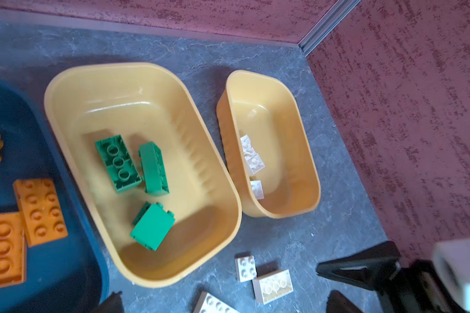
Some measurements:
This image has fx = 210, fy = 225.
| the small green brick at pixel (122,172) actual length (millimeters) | 67 |
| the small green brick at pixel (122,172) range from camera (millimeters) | 265 |
